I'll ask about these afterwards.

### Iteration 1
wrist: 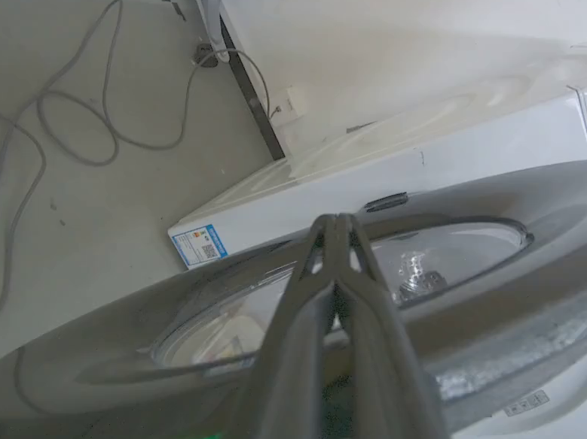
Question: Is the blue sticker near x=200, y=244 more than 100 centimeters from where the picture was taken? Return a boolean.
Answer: false

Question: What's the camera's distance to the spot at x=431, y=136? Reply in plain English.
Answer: Its depth is about 53.0 centimeters.

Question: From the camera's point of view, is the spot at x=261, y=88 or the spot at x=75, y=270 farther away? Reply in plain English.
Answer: The spot at x=261, y=88 sits farther back.

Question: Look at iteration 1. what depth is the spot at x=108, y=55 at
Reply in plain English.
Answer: About 79.5 centimeters.

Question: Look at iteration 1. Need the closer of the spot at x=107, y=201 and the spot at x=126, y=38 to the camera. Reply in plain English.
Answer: The spot at x=107, y=201 is in front.


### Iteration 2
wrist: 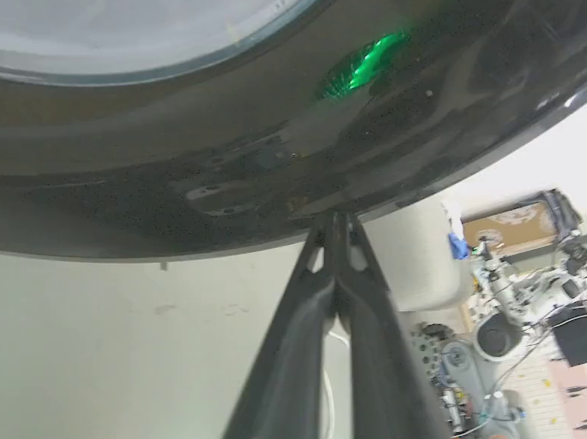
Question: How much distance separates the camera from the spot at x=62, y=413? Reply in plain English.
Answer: Roughly 50.3 centimeters from the viewpoint.

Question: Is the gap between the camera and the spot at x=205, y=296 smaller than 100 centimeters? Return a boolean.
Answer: true

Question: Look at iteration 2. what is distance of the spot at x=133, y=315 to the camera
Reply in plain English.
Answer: 63.2 centimeters from the camera.


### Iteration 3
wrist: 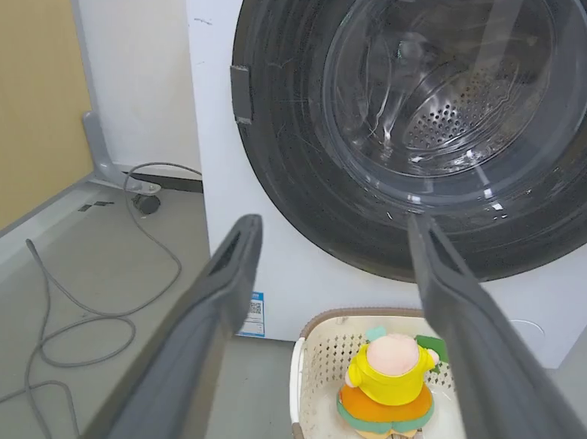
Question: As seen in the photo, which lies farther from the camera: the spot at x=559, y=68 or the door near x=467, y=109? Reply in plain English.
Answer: That would be the door near x=467, y=109.

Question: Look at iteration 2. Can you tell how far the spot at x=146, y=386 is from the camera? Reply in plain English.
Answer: I'd estimate 61.3 centimeters.

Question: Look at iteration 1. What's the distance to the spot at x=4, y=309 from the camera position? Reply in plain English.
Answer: It's roughly 55.7 centimeters from the lens.

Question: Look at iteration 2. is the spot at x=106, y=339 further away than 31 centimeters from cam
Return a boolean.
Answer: true

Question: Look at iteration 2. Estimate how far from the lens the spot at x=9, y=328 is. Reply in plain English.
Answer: About 48.7 centimeters.

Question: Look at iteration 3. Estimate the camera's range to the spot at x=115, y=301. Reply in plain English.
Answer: It's roughly 82.8 centimeters from the lens.

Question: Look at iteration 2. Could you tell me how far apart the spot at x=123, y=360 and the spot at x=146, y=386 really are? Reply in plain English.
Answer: That's roughly 5.8 centimeters.

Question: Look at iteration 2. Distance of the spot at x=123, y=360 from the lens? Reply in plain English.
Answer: 59.6 centimeters, roughly.

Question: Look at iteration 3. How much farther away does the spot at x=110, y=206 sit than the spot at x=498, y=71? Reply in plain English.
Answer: by 74.3 centimeters

